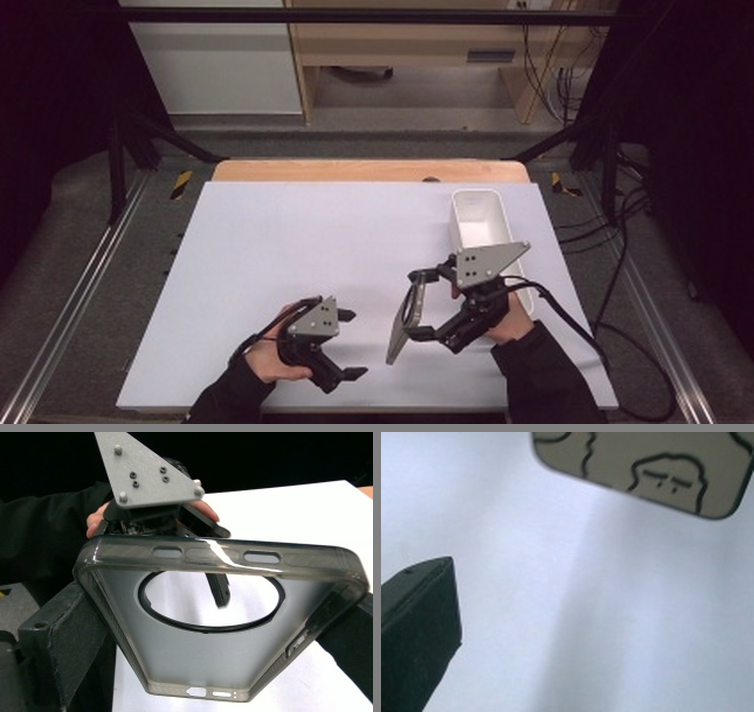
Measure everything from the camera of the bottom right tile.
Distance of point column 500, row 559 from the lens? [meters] 0.198 meters
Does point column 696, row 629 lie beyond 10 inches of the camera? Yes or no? no
